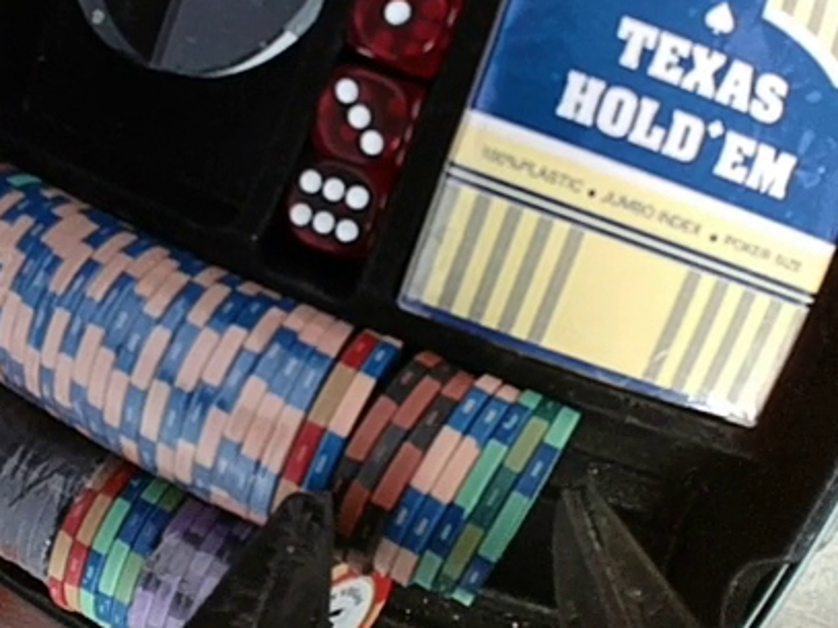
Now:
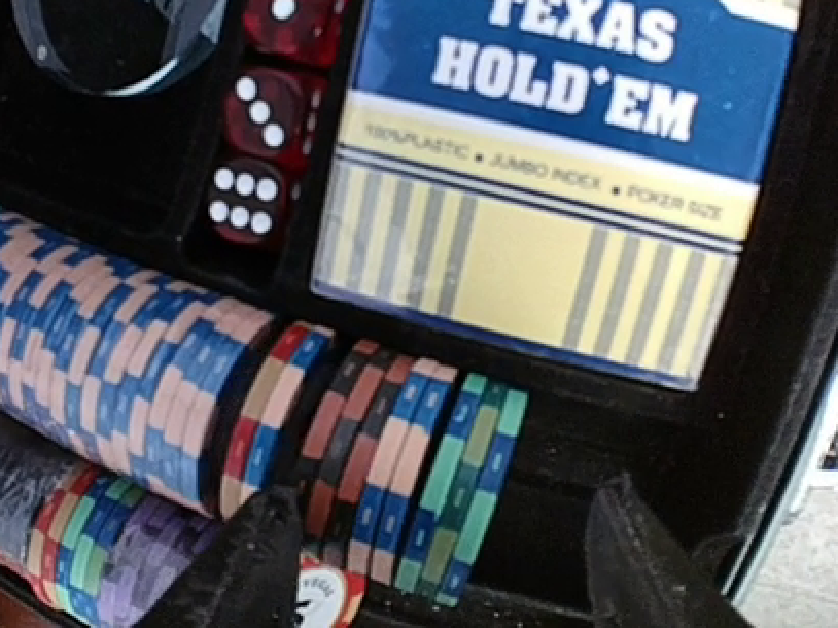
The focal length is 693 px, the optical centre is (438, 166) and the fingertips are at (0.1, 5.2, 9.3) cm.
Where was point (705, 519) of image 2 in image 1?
[748, 544]
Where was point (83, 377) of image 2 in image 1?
[149, 381]
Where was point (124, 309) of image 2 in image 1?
[197, 311]
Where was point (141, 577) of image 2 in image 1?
[183, 587]
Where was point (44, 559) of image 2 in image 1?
[70, 562]
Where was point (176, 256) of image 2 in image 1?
[248, 255]
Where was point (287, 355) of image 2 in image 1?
[357, 363]
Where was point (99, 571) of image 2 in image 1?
[135, 579]
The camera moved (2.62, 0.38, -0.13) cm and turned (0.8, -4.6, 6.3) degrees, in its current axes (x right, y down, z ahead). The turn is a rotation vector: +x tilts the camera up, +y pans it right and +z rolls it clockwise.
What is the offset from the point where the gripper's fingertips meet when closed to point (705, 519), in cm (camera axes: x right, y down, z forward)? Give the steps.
Match in image 1: (748, 544)
Lens distortion: too large to triangulate
Depth ≈ 9.5 cm
Right of the camera ≈ 4.2 cm
Down from the camera ≈ 5.6 cm
Offset = (right, down, depth) - fingertips = (4.2, 5.6, 9.5) - (0.1, 5.2, 9.3) = (4.1, 0.4, 0.2) cm
Would closing now pinch that exact spot? maybe
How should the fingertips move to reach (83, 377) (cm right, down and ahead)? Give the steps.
Match in image 1: (149, 381)
Lens distortion: too large to triangulate
Depth ≈ 10.0 cm
Right of the camera ≈ -5.8 cm
Down from the camera ≈ 3.5 cm
Offset = (right, down, depth) - fingertips = (-5.8, 3.5, 10.0) - (0.1, 5.2, 9.3) = (-5.9, -1.7, 0.7) cm
Would closing now pinch that exact spot? no
